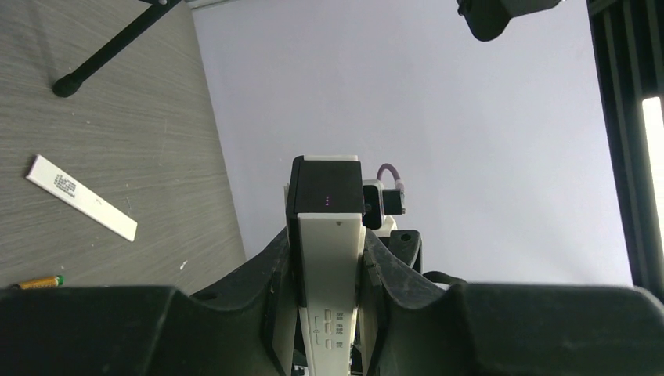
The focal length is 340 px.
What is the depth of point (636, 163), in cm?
204.0
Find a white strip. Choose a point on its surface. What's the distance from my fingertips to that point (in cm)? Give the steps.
Where the fingertips would meet: at (324, 230), depth ≈ 14.9 cm
White strip: at (47, 175), depth ≈ 33.4 cm
Forward = object depth - fingertip depth = 33.4 - 14.9 = 18.5 cm
Right of the fingertips ≈ -28.1 cm
Down from the fingertips ≈ -3.1 cm
Total distance = √(forward² + right² + down²) = √(18.5² + (-28.1)² + (-3.1)²) = 33.8 cm
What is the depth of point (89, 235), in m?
0.376
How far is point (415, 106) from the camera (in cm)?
82.9
